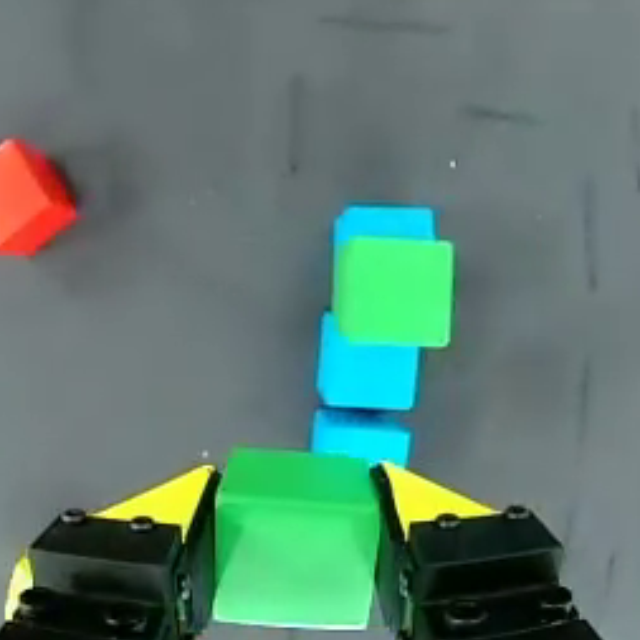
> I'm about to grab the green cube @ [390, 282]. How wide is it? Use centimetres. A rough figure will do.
3 centimetres
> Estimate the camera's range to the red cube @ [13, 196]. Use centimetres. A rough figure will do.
16 centimetres
